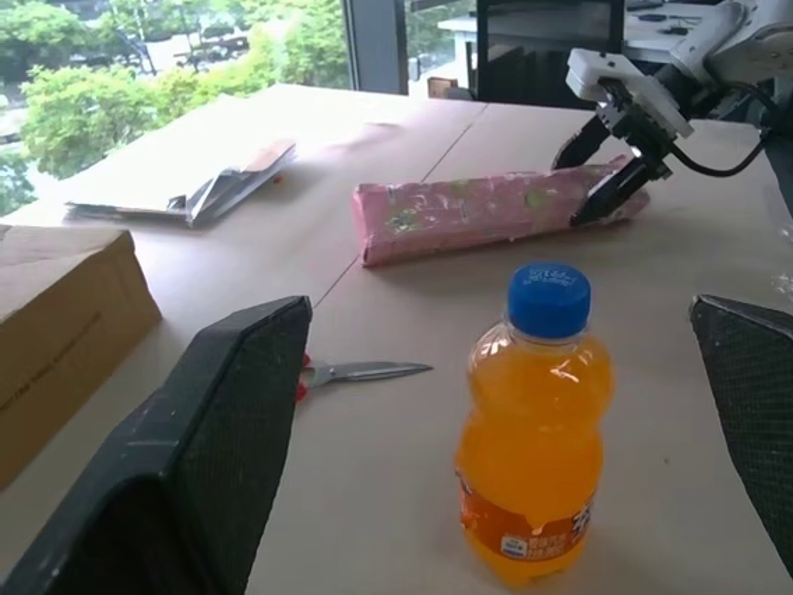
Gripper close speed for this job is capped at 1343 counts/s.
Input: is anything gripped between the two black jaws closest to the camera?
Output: No, the near jaws are apart and not gripping anything.
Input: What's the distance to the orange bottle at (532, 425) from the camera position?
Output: Somewhere near 19.0 cm.
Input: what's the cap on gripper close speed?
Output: Gripper close speed is capped at 1343 counts/s.
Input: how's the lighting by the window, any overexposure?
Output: Yes, strong daylight makes the window side of the table look washed out.
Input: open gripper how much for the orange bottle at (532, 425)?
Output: I'd say 5.0 cm.
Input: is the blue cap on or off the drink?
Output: on
